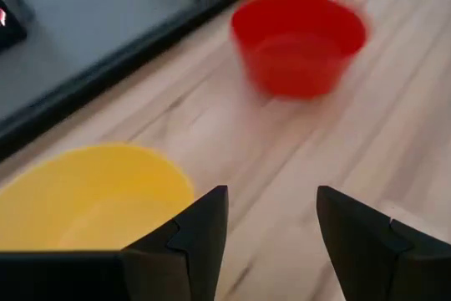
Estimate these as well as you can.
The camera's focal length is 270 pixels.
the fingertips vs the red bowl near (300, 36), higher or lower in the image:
lower
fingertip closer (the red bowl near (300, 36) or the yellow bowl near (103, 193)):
yellow bowl
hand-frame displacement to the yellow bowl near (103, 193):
11.0 cm left, then 3.3 cm down, then 6.5 cm forward
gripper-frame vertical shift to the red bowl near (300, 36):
7.4 cm up
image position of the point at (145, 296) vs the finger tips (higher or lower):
lower
